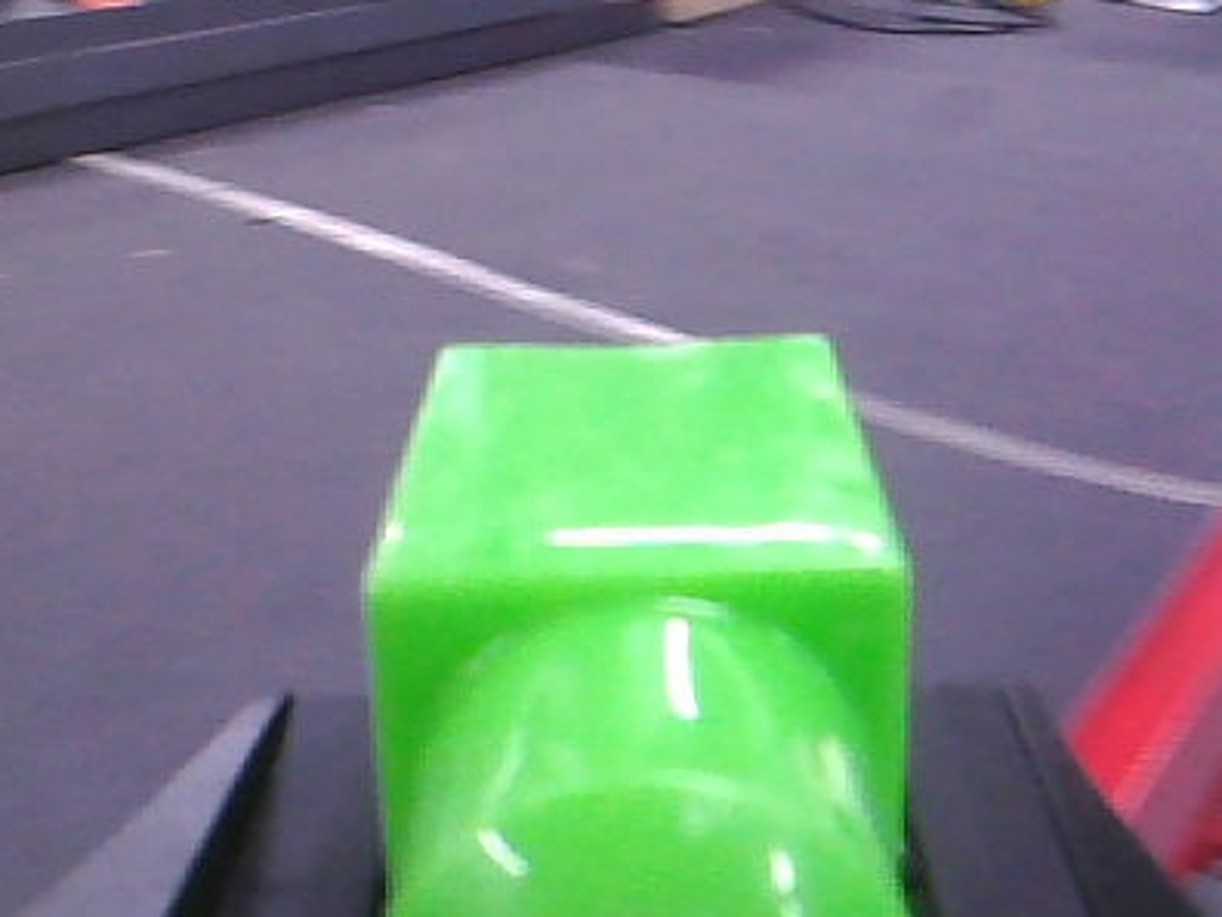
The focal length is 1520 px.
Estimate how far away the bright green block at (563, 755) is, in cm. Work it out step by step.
True span ≈ 3.3 cm
Endpoints: (381, 760), (902, 748)
Apparent span = sqrt((902 - 381)^2 + (760 - 748)^2) = 521 px
Distance from the camera = focal length * true span / apparent span = 1520 * 3.3 / 521 = 9.6 cm
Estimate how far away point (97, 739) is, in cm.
54.1
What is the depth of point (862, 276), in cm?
103.5
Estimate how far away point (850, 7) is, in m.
1.933
